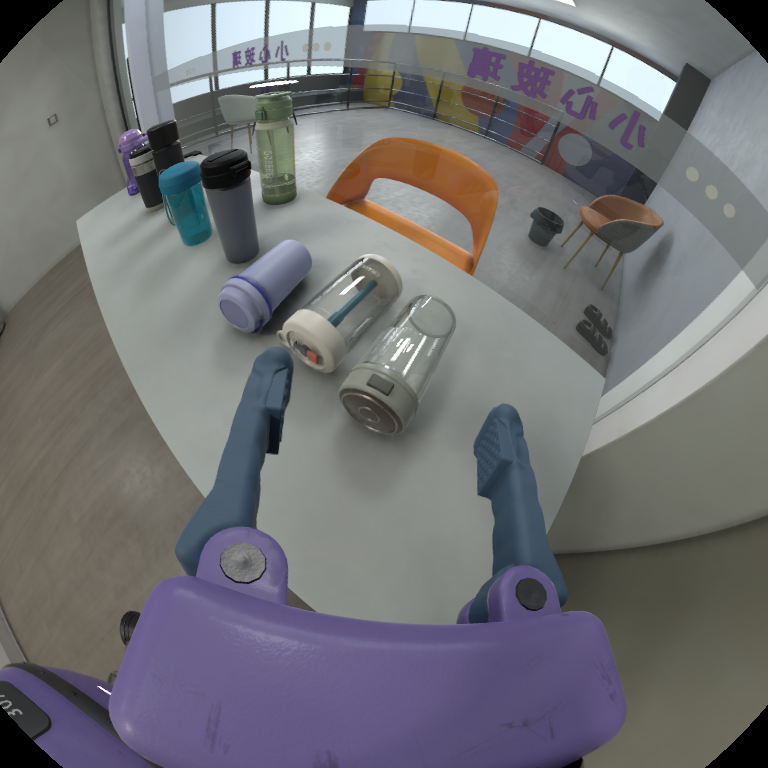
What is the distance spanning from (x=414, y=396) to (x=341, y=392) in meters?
0.069

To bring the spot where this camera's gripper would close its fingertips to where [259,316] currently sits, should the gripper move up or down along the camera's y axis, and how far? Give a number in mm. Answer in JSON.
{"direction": "up", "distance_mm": 89}

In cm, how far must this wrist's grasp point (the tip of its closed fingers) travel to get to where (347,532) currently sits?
19.3

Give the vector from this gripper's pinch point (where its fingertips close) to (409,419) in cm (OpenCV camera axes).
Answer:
(2.1, 2.4, 14.6)

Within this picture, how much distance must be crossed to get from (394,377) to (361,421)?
2.79 inches

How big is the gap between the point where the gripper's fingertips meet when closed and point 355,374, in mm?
147

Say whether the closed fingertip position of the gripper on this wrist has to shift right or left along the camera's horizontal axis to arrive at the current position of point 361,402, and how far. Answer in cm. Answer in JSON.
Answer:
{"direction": "left", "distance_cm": 2.4}

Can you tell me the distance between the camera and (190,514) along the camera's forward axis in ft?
2.819

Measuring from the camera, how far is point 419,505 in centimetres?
28.9

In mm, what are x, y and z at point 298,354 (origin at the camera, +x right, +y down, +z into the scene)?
(-99, -34, 340)

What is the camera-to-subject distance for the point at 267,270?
33.3 centimetres

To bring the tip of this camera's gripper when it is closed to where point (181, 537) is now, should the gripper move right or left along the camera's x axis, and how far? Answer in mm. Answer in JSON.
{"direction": "left", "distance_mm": 46}

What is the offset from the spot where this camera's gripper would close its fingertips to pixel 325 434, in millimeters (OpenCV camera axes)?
(-65, 45, 178)

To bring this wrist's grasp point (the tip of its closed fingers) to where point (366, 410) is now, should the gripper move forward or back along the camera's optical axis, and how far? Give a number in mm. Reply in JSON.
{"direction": "forward", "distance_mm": 149}

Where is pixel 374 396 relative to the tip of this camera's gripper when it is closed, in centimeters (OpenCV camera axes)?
(-1.1, 0.2, 12.4)

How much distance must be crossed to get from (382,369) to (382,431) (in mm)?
71

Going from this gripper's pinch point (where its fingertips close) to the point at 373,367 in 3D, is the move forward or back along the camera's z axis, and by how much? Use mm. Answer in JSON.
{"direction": "forward", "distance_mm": 138}

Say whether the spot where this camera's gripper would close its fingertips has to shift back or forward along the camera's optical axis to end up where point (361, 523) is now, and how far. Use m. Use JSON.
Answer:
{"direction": "forward", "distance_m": 0.138}

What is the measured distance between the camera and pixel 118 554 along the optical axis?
70.8 cm

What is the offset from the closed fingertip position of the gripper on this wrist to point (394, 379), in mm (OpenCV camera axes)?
(6, -13, 132)
